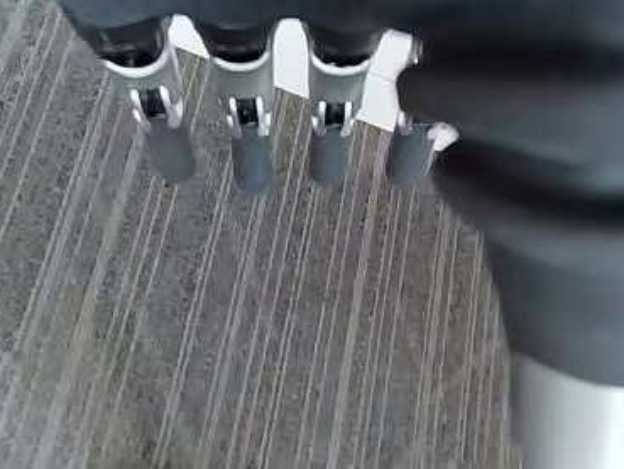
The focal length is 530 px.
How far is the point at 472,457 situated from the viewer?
0.644 meters

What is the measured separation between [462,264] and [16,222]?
54.9 centimetres

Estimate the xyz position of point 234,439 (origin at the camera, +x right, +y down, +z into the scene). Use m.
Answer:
(-0.086, 0.228, 0.566)

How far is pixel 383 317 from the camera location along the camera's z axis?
2.191ft

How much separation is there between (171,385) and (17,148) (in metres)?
0.303

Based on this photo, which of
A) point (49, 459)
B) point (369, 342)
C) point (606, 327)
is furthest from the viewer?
point (369, 342)

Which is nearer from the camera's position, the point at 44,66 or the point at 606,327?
the point at 606,327

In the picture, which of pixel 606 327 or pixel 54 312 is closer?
pixel 606 327

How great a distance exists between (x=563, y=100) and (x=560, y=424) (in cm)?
3.4

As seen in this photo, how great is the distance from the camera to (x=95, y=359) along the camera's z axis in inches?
21.54

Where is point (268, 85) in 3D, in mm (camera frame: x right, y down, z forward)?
(-12, -42, 158)

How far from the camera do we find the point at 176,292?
0.594 metres

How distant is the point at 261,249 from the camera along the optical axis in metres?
0.643

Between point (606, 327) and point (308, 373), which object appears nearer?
point (606, 327)

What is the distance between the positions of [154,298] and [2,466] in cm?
21.4

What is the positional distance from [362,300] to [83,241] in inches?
13.11

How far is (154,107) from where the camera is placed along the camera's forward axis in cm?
13.3

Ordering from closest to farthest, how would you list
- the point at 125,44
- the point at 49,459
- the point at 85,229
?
1. the point at 125,44
2. the point at 49,459
3. the point at 85,229

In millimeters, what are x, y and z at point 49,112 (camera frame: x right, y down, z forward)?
(-289, -132, 608)

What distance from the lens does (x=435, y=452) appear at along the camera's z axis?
63.2 centimetres

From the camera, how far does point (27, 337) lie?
533mm

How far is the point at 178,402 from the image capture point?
0.560m

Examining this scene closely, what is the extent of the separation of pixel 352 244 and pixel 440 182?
2.050ft
